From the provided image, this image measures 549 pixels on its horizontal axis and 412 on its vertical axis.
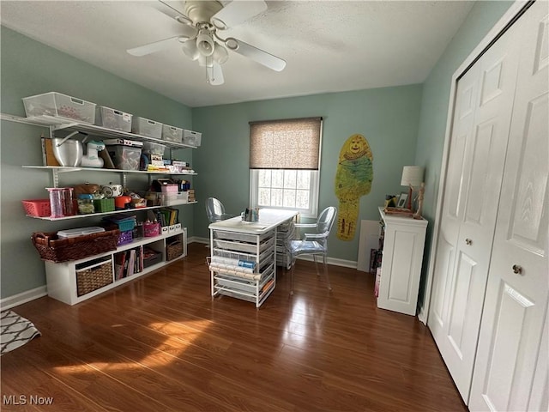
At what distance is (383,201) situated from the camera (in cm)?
302

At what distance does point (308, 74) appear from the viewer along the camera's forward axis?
255 centimetres

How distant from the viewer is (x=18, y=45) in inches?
75.7

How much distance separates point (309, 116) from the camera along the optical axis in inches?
127

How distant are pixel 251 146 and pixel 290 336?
110 inches

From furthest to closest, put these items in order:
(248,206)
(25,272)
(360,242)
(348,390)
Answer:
(248,206) → (360,242) → (25,272) → (348,390)

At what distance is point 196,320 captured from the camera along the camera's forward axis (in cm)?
194

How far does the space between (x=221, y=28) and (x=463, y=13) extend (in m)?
1.74

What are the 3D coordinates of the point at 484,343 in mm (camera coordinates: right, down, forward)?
(1081, 710, 1105)

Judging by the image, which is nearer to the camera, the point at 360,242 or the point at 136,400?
the point at 136,400

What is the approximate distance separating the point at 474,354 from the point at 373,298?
1210mm

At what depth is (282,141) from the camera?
3.36 m

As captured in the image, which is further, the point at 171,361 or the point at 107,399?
the point at 171,361

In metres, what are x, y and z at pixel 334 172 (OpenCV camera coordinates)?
(0.89, -0.50, 3.19)

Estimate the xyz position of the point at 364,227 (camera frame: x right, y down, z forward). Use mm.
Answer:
(1289, 299, 3055)

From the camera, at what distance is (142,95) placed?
9.99 ft

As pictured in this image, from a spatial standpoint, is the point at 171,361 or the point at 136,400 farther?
the point at 171,361

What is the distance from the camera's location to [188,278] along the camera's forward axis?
2742mm

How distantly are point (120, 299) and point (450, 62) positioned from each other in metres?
3.83

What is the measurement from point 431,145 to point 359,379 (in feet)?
7.19

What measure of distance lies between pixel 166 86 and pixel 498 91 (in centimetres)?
345

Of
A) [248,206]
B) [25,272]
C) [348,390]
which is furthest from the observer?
[248,206]

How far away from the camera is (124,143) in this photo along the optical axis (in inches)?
96.7
